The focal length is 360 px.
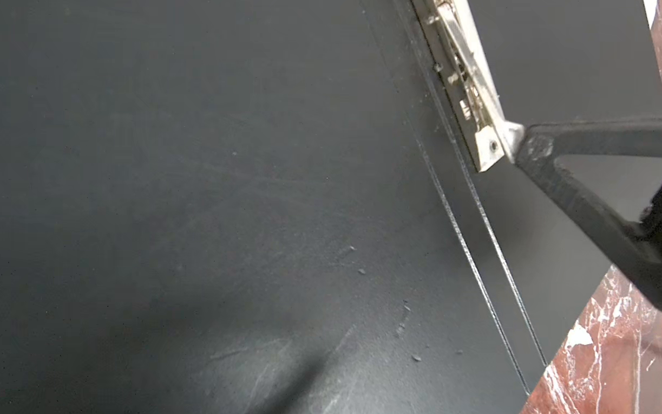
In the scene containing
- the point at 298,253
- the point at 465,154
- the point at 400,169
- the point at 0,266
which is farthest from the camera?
the point at 465,154

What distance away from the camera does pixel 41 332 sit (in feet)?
0.277

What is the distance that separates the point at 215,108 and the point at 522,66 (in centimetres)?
17.1

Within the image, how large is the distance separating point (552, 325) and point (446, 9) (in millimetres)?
161

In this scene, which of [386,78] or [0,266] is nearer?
[0,266]

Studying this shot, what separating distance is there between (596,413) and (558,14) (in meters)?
0.229

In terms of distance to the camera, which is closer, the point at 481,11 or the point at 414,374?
the point at 414,374

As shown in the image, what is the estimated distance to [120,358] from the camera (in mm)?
91

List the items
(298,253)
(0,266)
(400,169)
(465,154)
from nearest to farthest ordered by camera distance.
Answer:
(0,266) < (298,253) < (400,169) < (465,154)

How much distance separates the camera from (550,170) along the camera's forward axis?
150 mm

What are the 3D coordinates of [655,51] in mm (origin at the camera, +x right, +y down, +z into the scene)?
(279, -123, 320)

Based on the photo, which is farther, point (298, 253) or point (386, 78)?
point (386, 78)

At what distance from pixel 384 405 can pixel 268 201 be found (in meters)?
0.082

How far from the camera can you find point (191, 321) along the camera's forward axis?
10.1 centimetres

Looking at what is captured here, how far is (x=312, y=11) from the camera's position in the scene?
0.446 feet

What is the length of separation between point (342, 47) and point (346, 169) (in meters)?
0.043

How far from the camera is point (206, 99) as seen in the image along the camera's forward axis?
0.368ft

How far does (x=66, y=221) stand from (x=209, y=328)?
44 mm

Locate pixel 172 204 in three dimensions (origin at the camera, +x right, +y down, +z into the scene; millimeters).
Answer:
(-44, 0, 103)

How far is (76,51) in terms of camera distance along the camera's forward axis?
9.7 cm

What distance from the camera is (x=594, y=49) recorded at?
253 millimetres

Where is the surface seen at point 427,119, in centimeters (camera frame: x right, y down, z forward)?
(4.2, -3.4, 16.0)

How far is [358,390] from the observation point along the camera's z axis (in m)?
0.125
